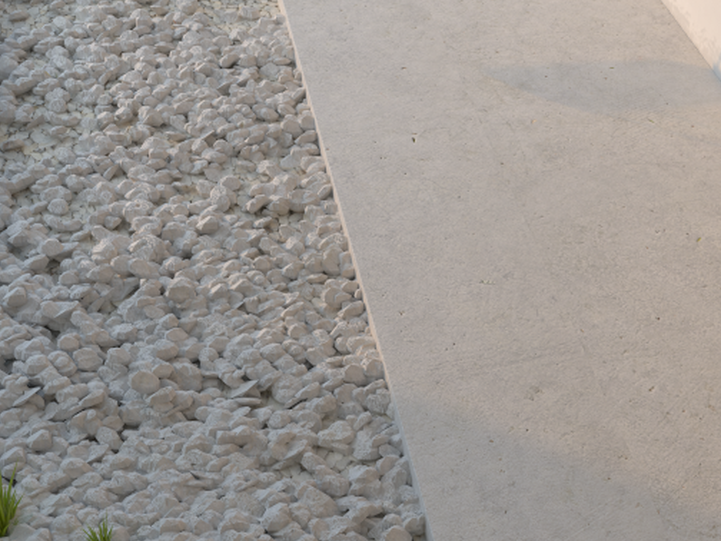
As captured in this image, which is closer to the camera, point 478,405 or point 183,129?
point 478,405

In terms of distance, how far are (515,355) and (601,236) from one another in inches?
18.2

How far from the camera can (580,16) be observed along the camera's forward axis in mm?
3615

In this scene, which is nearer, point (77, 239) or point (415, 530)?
point (415, 530)

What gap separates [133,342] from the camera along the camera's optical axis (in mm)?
2513

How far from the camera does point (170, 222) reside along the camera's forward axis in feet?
9.23

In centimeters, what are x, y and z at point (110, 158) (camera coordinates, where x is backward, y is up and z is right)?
(-301, 26, -59)

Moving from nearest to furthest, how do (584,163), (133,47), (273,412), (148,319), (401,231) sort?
(273,412) → (148,319) → (401,231) → (584,163) → (133,47)

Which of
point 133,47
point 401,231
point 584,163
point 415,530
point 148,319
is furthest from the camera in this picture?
point 133,47

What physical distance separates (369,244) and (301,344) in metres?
0.33

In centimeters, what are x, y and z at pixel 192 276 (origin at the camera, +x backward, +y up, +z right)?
(-267, -2, -35)

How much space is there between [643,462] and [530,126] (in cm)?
113

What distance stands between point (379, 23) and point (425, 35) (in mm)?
135

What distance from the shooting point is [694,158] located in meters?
3.06

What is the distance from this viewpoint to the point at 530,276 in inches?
105

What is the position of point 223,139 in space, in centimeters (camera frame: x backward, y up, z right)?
(-314, 32, -33)

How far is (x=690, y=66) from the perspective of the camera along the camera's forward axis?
134 inches

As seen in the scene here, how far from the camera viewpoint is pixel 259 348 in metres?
2.49

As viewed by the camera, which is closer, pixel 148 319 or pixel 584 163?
pixel 148 319

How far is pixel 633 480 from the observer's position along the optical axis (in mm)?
2222

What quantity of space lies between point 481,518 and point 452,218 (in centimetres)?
88

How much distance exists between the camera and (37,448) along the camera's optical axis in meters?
2.26

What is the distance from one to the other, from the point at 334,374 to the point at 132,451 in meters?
0.43
